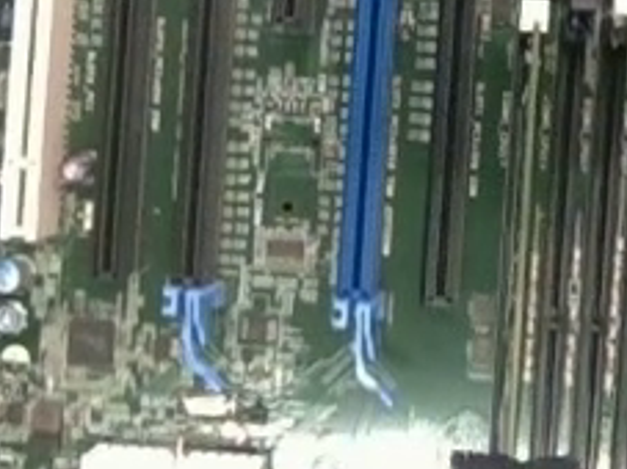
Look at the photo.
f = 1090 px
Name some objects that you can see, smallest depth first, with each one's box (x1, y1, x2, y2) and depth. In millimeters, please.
black memory slot: [528, 14, 588, 458], 268 mm
black memory slot: [489, 33, 544, 455], 271 mm

